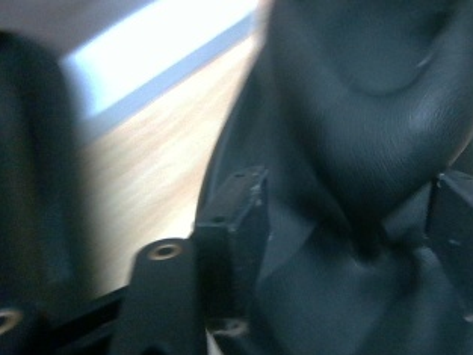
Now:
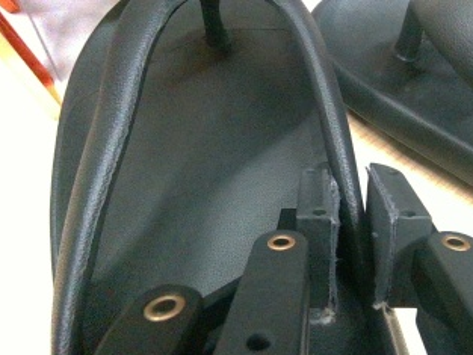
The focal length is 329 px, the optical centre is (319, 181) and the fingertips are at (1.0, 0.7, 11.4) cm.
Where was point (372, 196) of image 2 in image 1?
[30, 314]
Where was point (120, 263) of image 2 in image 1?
out of view
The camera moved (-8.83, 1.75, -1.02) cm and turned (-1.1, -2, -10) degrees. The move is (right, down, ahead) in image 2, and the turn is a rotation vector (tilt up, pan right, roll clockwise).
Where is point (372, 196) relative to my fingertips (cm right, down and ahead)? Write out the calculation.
Same point in image 1: (30, 314)
Lens distortion: small
Corrected for the turn = (30, 314) rotated by (1.1, 2, 10) degrees = (34, 254)
Disparity in x = 34 − 372 = -338 px
Pixels from centre = 34 − 319 = -285 px
Depth = (focal length × move right − pixels from centre × move ahead) ÷ disparity = (329 × (-8.83) − (-285) × (-1.02)) ÷ (-338) = (-2905.07 − 290.7) ÷ (-338) = -3195.77 ÷ (-338) = 9.5 cm
Right of the camera = (x − centre x) × depth ÷ focal length = (372 − 319) × 9.5 ÷ 329 = 1.5 cm
Down from the camera = (y − centre y) × depth ÷ focal length = (196 − 181) × 9.5 ÷ 329 = 0.4 cm
From the fingertips = (right, down, depth) − fingertips = (1.5, 0.4, 9.5) − (1.0, 0.7, 11.4) = (0.5, -0.3, -1.9) cm
If I closed now, would that point be between the fingertips? yes
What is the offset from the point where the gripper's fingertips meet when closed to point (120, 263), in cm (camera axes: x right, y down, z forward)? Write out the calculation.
Same point in image 1: out of view, so can't triangulate
Estimated depth ≈ 10.4 cm
Right of the camera = (x − centre x) × depth ÷ focal length = (120 − 319) × 10.4 ÷ 329 = -6.3 cm
Down from the camera = (y − centre y) × depth ÷ focal length = (263 − 181) × 10.4 ÷ 329 = 2.6 cm
From the fingertips = (right, down, depth) − fingertips = (-6.3, 2.6, 10.4) − (1.0, 0.7, 11.4) = (-7.3, 1.9, -1.0) cm
If I closed now, would that point be between the fingertips? no
